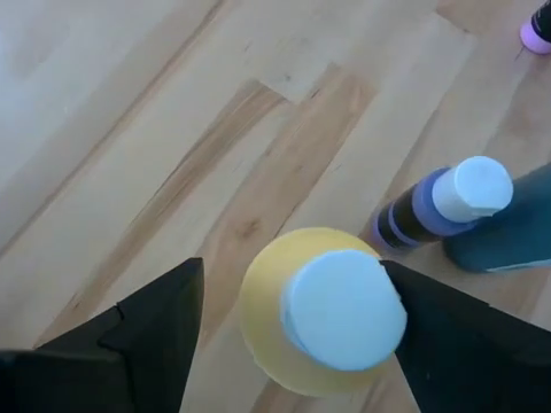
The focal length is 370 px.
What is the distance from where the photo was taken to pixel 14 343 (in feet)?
0.72

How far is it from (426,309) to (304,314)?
2.6cm

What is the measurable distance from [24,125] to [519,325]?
11.82 inches

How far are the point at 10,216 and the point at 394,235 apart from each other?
250mm

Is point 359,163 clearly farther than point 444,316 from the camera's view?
Yes

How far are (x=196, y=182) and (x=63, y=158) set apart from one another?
3.73 inches

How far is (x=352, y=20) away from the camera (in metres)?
0.30

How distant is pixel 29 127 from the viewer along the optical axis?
0.25 metres

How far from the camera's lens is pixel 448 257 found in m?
0.26

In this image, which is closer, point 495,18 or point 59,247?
point 59,247

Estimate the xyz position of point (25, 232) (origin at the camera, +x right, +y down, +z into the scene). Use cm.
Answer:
(-16.6, 1.7, 23.6)

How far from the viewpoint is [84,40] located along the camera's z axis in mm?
275

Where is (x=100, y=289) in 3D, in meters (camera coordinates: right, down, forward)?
(-0.113, 0.054, 0.232)

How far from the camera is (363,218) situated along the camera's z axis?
26.1 cm

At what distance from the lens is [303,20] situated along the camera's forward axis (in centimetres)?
29.9

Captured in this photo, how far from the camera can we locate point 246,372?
22.9 cm

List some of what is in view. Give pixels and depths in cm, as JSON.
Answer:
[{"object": "white cap", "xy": [330, 310], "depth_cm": 8.5}, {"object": "dark teal bottle", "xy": [541, 219], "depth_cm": 18.4}, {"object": "purple bottle", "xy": [439, 212], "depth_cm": 18.3}]
